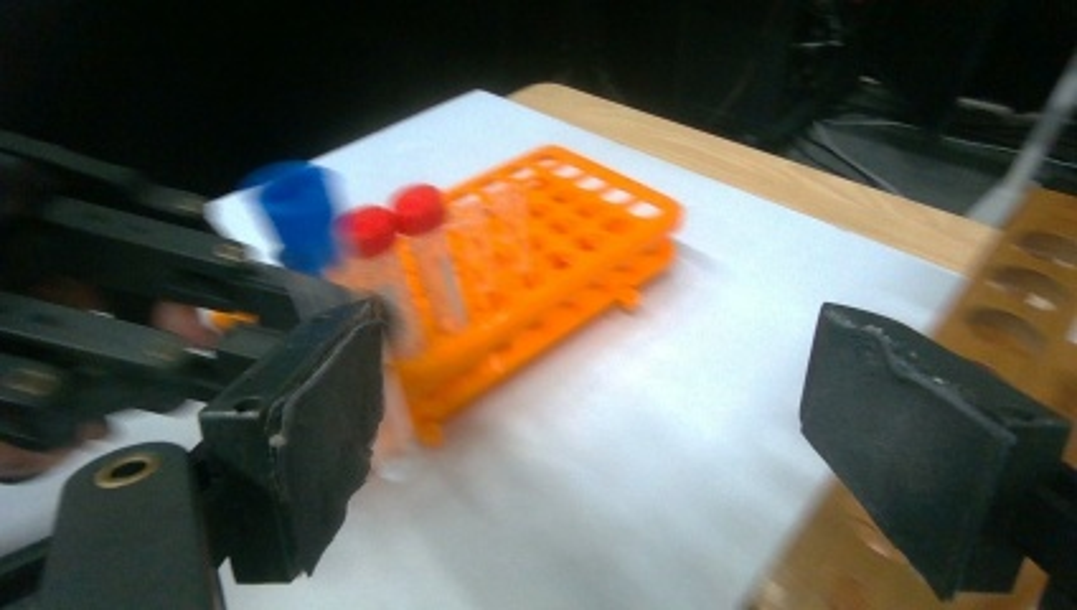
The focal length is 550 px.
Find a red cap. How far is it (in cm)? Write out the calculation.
Location: (417, 202)
Opposite edges: (397, 214), (441, 203)
Size in pixels = √((441 − 397)² + (214 − 203)²) = 45 px
Physical size ≈ 1.7 cm
Depth = focal length × physical size / size in pixels = 550 × 1.7 / 45 = 20.8 cm
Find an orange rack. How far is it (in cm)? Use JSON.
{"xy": [547, 270], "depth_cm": 28.9}
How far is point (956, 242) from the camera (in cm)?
37.9
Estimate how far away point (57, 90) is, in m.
0.71
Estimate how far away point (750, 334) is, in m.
0.31
